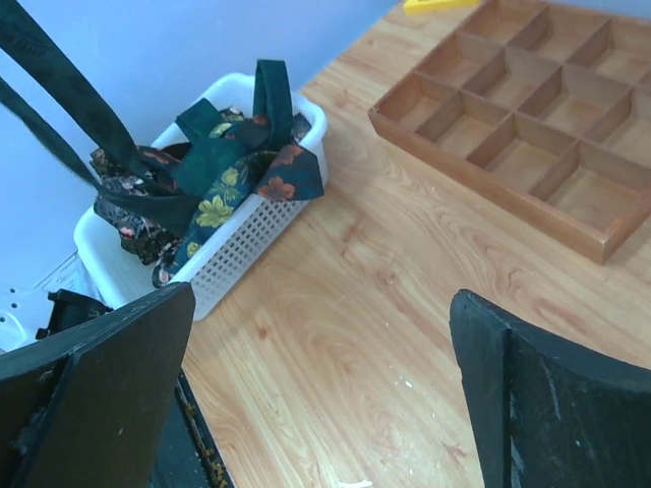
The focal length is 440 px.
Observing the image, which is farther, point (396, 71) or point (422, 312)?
point (396, 71)

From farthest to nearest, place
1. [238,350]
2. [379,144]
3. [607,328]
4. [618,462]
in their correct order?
[379,144] > [238,350] > [607,328] > [618,462]

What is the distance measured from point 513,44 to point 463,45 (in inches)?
2.71

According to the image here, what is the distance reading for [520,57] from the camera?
1.814 feet

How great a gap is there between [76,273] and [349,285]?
1.741 feet

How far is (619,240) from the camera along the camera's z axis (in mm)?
405

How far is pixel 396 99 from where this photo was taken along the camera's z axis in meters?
0.609

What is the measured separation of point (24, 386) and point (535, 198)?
449 mm

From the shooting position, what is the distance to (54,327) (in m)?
0.493

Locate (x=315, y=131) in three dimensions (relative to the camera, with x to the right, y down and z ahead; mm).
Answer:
(-11, -135, 526)

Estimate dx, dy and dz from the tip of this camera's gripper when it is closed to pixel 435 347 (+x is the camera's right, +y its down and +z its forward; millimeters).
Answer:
(116, 89, 297)

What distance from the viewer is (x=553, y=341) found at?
0.092 metres

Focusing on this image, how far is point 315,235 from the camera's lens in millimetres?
593

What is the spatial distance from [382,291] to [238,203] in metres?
0.194

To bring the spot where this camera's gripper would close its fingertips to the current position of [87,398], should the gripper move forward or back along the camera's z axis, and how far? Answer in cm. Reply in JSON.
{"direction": "back", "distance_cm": 6.1}

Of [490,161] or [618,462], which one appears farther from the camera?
[490,161]

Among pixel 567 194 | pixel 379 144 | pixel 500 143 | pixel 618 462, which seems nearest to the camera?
pixel 618 462

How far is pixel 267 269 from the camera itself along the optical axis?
60.0 centimetres

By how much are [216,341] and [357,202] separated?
261 mm

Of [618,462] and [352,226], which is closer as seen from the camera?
[618,462]

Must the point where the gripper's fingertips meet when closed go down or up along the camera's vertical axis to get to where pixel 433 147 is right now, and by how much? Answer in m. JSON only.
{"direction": "up", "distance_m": 0.132}

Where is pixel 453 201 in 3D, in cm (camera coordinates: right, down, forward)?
(15.5, -5.1, 52.6)

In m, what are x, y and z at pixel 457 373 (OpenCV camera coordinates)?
(0.129, 0.127, 0.424)

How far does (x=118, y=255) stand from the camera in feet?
2.114

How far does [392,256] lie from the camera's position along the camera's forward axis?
1.720 feet

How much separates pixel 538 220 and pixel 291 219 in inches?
12.35

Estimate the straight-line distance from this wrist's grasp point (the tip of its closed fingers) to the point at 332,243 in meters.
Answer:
0.424
